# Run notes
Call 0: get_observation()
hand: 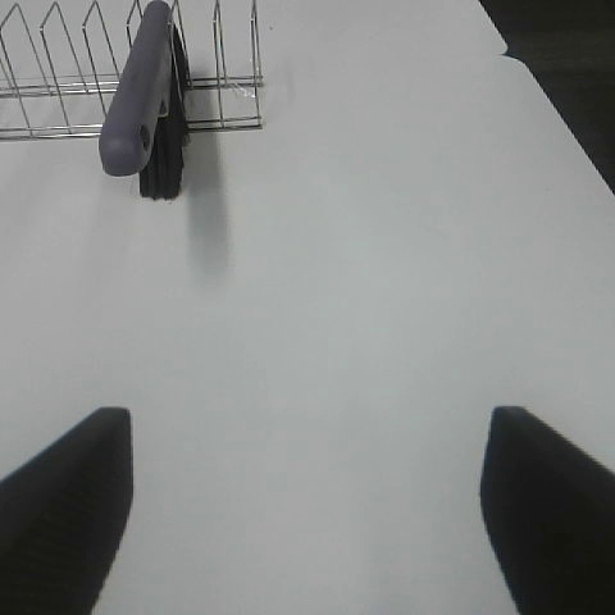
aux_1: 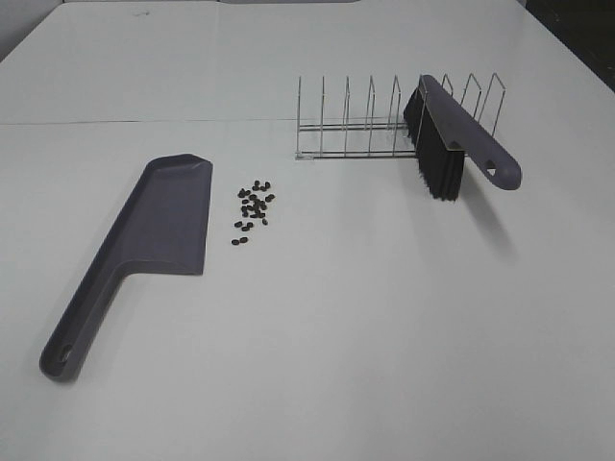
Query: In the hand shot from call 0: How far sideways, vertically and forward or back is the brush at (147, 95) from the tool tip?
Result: It needs 10.4 centimeters to the left, 3.6 centimeters up and 36.4 centimeters forward.
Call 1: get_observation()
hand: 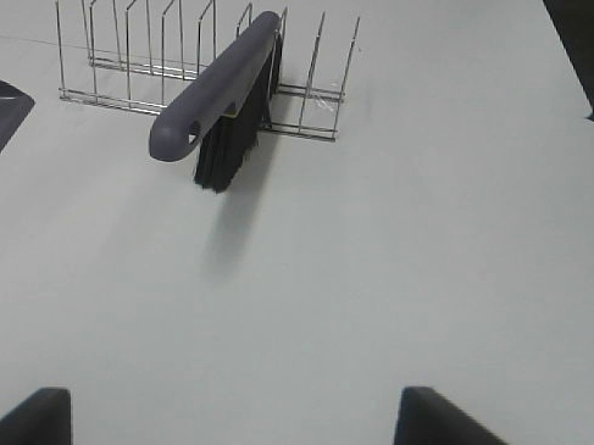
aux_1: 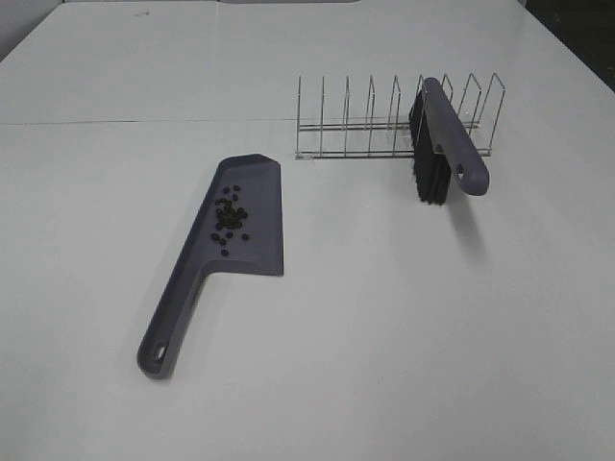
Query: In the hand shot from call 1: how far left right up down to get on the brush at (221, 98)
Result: Needs 0.1 centimeters to the left and 3.1 centimeters up to point at the brush at (221, 98).
